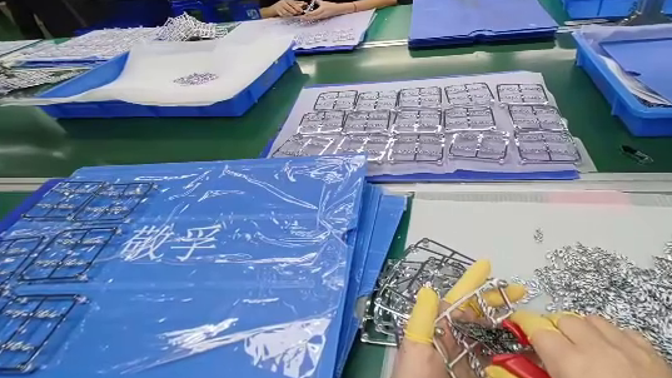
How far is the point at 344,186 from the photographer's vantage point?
54.2cm

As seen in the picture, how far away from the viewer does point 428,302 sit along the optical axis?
319mm

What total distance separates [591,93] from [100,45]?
1656mm

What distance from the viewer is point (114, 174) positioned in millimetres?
705

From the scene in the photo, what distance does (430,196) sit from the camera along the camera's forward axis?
54.8cm

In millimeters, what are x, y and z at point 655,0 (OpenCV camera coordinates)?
(724, -551, 703)

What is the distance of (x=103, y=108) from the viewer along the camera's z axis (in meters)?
0.957

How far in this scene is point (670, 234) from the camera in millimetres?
428

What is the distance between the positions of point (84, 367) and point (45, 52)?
1.696m

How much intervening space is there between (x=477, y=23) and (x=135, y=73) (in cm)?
94.6

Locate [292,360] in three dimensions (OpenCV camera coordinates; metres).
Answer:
(-0.034, 0.189, 0.398)

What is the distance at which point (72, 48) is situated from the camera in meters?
1.526

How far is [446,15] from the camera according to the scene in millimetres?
986

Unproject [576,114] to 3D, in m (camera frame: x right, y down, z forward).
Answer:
(0.444, -0.177, 0.652)

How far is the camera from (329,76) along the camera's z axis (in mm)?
3634
